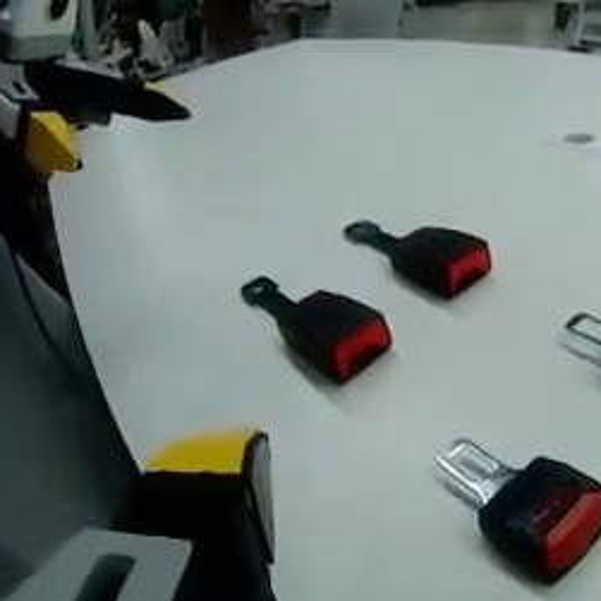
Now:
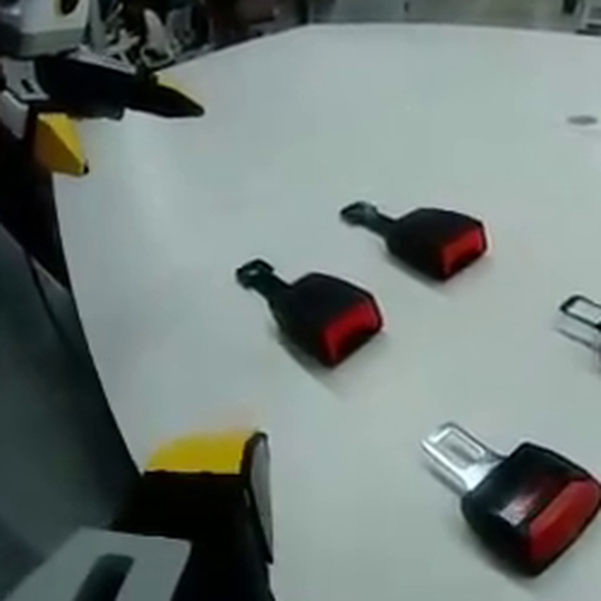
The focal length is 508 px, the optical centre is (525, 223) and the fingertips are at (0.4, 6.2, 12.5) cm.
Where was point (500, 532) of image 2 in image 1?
[517, 543]
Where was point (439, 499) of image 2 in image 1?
[454, 512]
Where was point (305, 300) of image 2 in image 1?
[313, 318]
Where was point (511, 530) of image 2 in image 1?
[528, 540]
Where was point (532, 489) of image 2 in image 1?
[548, 501]
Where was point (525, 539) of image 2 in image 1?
[541, 550]
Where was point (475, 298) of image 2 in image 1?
[481, 315]
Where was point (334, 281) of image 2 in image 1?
[341, 299]
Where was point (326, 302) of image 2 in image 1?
[336, 321]
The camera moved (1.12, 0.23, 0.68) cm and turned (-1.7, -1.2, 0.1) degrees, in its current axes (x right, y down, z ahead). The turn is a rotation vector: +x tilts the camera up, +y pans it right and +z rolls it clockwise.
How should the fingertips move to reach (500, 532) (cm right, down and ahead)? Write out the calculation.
Match in image 1: (517, 543)
Lens distortion: too large to triangulate
Depth by eye ≈ 18.2 cm
Right of the camera ≈ -1.0 cm
Down from the camera ≈ 12.8 cm
From the fingertips = (right, down, depth) - fingertips = (-1.0, 12.8, 18.2) - (0.4, 6.2, 12.5) = (-1.4, 6.6, 5.7) cm
Between the fingers? no
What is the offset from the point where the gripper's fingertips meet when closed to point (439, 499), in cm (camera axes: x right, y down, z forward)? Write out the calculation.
Match in image 1: (454, 512)
Lens distortion: noticeable, but triangulation still works here
Without the rotation = (454, 512) rotated by (1.7, 1.2, -0.1) degrees = (466, 492)
Parallax in x = 466 - 439 = 27 px
Pixels from centre = 466 - 525 = -59 px
Depth = (focal length · move right - pixels from centre · move ahead) / parallax = (508 · 1.12 - (-59) · 0.68) / 27 = (568.96 - (-40.12)) / 27 = 609.08 / 27 = 22.6 cm
Right of the camera ≈ -4.3 cm
Down from the camera ≈ 13.9 cm
From the fingertips = (right, down, depth) - fingertips = (-4.3, 13.9, 22.6) - (0.4, 6.2, 12.5) = (-4.7, 7.7, 10.1) cm
Between the fingers? no
